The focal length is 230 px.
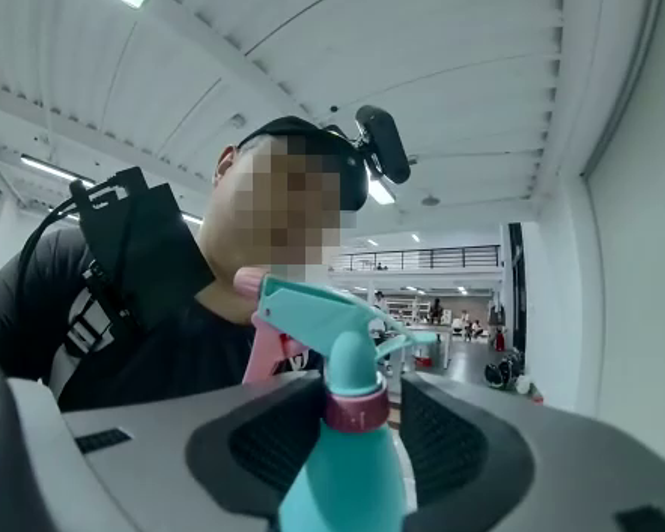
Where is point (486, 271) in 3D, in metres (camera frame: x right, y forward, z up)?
(4.320, 5.513, -0.155)

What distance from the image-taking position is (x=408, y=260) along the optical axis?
6416mm

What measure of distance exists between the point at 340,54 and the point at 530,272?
3.858 m

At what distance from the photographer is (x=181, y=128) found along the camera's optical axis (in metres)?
1.858

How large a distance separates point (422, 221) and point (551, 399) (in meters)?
2.856

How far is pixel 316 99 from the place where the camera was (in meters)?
1.495

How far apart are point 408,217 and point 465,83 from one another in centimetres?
230.4

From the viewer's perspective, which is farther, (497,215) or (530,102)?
(497,215)

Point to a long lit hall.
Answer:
(441, 299)

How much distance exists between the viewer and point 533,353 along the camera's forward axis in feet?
8.110

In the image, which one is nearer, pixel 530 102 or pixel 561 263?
pixel 530 102

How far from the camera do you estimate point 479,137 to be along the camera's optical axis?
5.094ft

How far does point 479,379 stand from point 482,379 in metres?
0.054

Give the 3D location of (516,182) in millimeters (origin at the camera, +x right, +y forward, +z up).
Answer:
(2102, 2026, 977)

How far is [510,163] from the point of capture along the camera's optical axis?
5.713 feet

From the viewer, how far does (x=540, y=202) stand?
1.991m

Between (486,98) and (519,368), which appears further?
(519,368)

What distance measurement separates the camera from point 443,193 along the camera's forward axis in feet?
8.459
